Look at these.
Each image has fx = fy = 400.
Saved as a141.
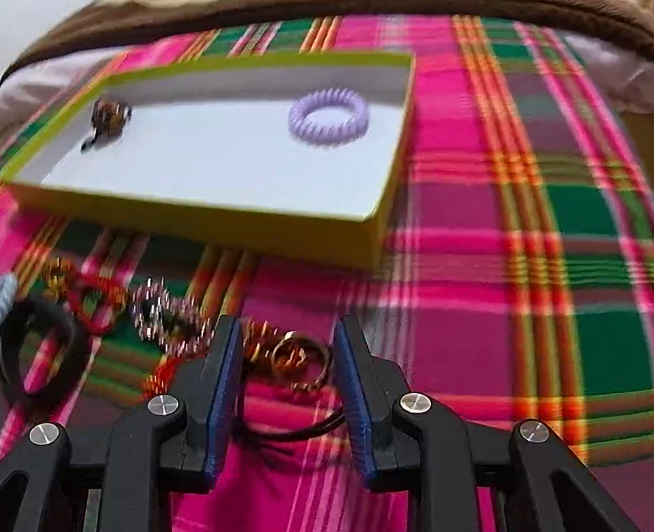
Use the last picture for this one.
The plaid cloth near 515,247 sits 16.8 cm from the camera.
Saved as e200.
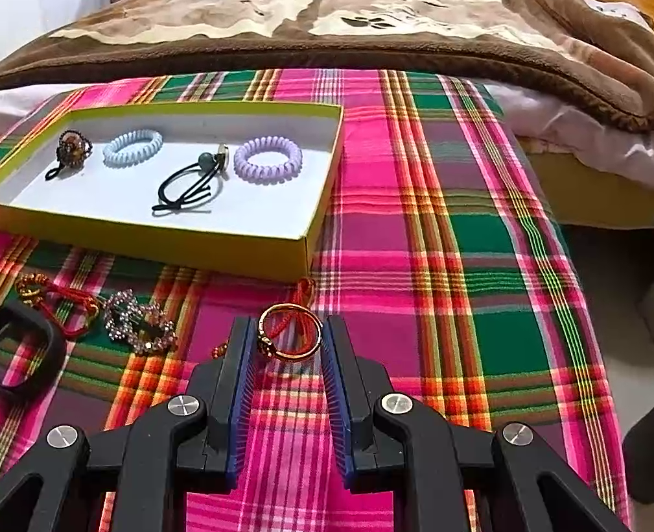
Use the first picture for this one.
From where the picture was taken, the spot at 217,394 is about 8.6 cm away.
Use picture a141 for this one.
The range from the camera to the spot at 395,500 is 11.6 cm.
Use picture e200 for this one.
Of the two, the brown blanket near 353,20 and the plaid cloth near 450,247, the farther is the brown blanket.
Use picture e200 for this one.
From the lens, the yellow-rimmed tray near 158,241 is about 20.4 cm away.
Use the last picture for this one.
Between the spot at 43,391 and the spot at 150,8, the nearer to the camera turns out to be the spot at 43,391.
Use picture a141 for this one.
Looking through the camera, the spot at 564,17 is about 37.3 cm away.
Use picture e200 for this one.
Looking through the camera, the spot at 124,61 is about 54.2 cm away.
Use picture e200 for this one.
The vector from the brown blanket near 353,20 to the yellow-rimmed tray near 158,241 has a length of 86.8 cm.
